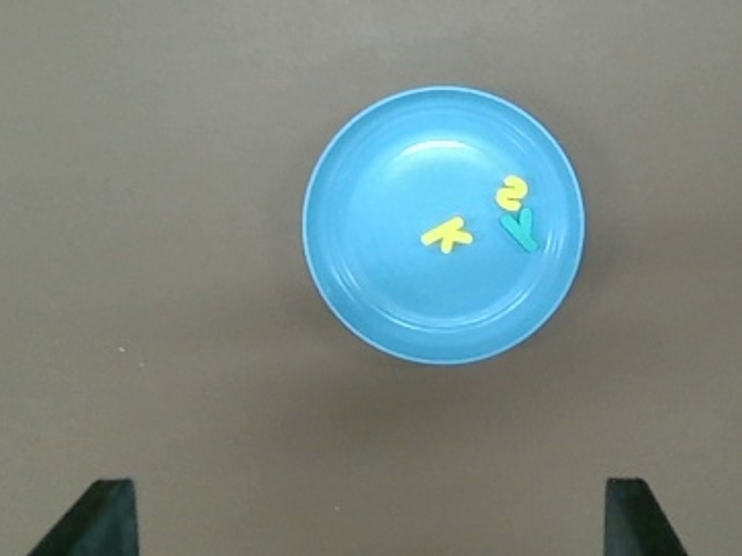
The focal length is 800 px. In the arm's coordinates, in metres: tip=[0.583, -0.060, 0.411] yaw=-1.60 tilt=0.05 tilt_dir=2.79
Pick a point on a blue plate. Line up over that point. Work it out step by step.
Blue plate: pixel (442, 207)
Going straight down, the gripper lands at: (417, 208)
Offset right in the picture ≈ 0.018 m
Offset up in the picture ≈ 0.000 m
Picture right, in the arm's axes = (cos(yaw), sin(yaw)) = (cos(-1.60), sin(-1.60)) = (-0.029, -1.000)
Picture up, in the arm's axes = (-sin(yaw), cos(yaw)) = (1.000, -0.029)
Move = offset right × picture right + offset up × picture up = 0.018 × (-0.029, -1.000) + 0.000 × (1.000, -0.029) = (-0.001, -0.018) m
Target = tip + move = (0.583, -0.060) + (-0.001, -0.018) = (0.582, -0.078) m
Length of the move = √((-0.001)² + (-0.018)²) = 0.018 m
Lined up before moving (within 0.02 m)? 0.018 < 0.02, so yes
